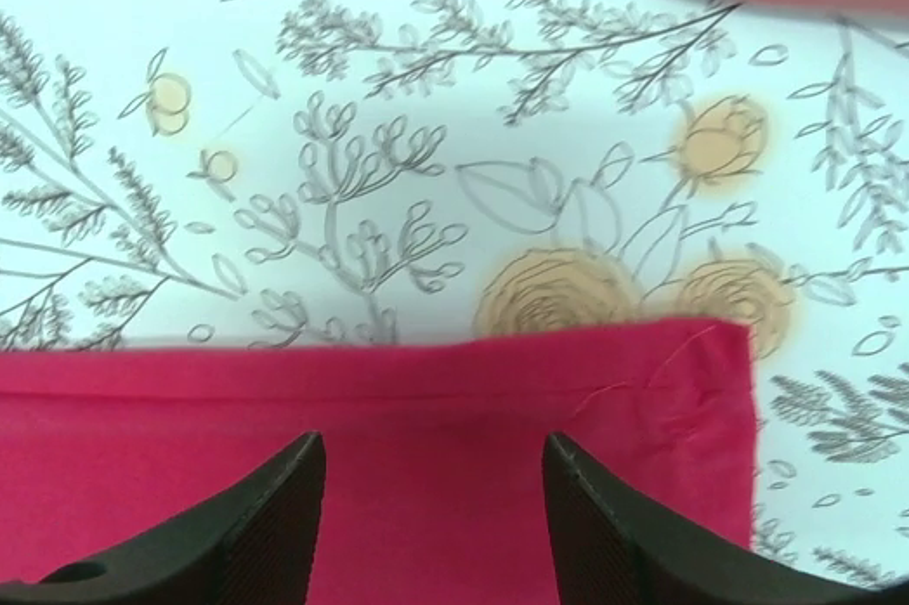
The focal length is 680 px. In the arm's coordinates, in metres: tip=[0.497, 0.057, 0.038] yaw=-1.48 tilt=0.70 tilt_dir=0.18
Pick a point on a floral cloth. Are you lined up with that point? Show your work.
Floral cloth: at (162, 139)
Spot straight below the gripper: (438, 424)
Gap right in the image ≈ -0.066 m
Gap up in the image ≈ 0.068 m
Image right, in the arm's axes = (cos(yaw), sin(yaw)) = (cos(-1.48), sin(-1.48)) = (0.091, -0.996)
Image up, in the arm's axes = (-sin(yaw), cos(yaw)) = (0.996, 0.091)
Move = gap right × image right + gap up × image up = -0.066 × (0.091, -0.996) + 0.068 × (0.996, 0.091) = (0.062, 0.072) m
Target = tip + move = (0.497, 0.057) + (0.062, 0.072) = (0.559, 0.129) m
Distance to move = √(0.062² + 0.072²) = 0.095 m
Lined up (within 0.02 m)? 0.095 ≥ 0.02, so no
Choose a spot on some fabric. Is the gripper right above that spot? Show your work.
Fabric: at (26, 463)
Spot straight below the gripper: (438, 424)
Gap right in the image ≈ -0.110 m
Gap up in the image ≈ -0.014 m
Image right, in the arm's axes = (cos(yaw), sin(yaw)) = (cos(-1.48), sin(-1.48)) = (0.091, -0.996)
Image up, in the arm's axes = (-sin(yaw), cos(yaw)) = (0.996, 0.091)
Move = gap right × image right + gap up × image up = -0.110 × (0.091, -0.996) + (-0.014) × (0.996, 0.091) = (-0.024, 0.108) m
Target = tip + move = (0.497, 0.057) + (-0.024, 0.108) = (0.473, 0.165) m
Distance to move = √((-0.024)² + 0.108²) = 0.111 m
Lined up (within 0.02 m)? 0.111 ≥ 0.02, so no
